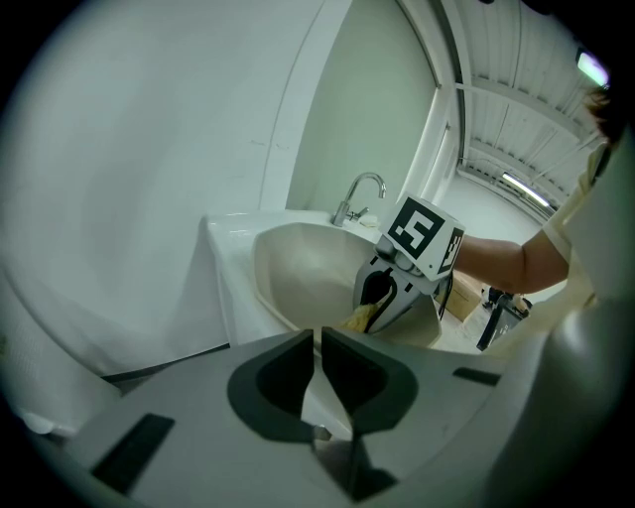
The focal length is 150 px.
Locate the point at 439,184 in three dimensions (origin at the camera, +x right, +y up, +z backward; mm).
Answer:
(2135, 1234, -2065)

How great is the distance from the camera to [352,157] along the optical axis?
0.744 metres

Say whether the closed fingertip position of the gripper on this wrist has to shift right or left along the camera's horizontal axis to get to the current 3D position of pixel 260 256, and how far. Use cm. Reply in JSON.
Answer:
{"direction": "left", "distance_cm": 9.0}

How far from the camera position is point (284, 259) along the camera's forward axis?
0.293 metres

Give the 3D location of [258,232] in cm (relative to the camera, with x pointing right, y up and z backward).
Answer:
(-16.5, 6.0, -40.0)

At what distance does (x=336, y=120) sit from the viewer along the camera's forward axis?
1.807 feet

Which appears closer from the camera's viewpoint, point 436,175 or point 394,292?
point 394,292

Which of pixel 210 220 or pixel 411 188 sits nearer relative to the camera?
pixel 210 220

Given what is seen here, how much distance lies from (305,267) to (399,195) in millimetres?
1753

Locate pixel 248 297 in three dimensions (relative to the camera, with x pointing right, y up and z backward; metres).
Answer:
(-0.105, -0.066, -0.213)

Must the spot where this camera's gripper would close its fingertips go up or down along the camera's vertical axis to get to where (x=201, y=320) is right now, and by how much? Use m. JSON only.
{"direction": "down", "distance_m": 0.219}

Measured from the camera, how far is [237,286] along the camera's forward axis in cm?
22.3

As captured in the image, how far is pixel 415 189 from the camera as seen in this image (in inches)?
58.28

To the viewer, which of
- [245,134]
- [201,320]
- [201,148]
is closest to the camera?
[201,148]

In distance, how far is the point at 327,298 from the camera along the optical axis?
29.3cm

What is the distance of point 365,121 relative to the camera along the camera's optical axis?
646 millimetres

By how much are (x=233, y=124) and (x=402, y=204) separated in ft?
1.325

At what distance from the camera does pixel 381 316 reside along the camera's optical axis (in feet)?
0.642

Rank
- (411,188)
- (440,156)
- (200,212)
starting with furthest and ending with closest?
1. (440,156)
2. (411,188)
3. (200,212)

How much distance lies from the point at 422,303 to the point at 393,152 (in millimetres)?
1269

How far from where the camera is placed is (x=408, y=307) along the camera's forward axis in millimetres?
173

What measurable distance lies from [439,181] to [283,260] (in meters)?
3.097

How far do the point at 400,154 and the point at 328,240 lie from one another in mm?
1332

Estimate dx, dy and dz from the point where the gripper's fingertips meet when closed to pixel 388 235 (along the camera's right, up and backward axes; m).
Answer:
(0.081, 0.077, -0.067)

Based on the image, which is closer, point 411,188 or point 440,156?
point 411,188

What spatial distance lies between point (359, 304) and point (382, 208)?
4.631ft

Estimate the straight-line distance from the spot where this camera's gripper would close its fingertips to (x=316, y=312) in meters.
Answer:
0.152
